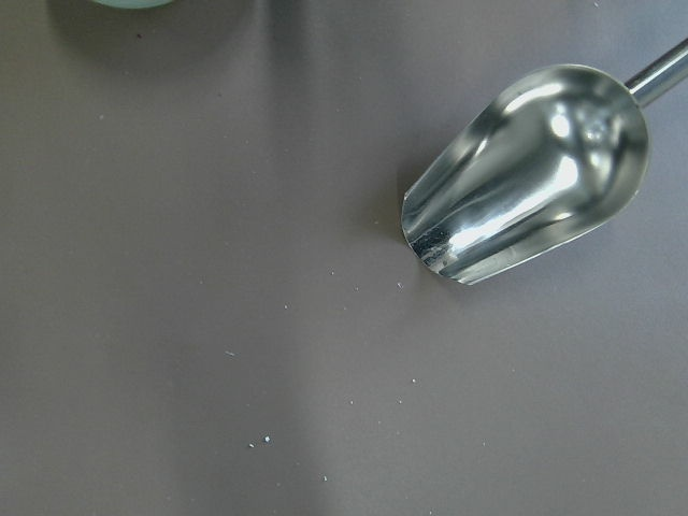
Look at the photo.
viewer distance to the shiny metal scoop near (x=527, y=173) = 298mm
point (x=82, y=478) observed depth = 322mm
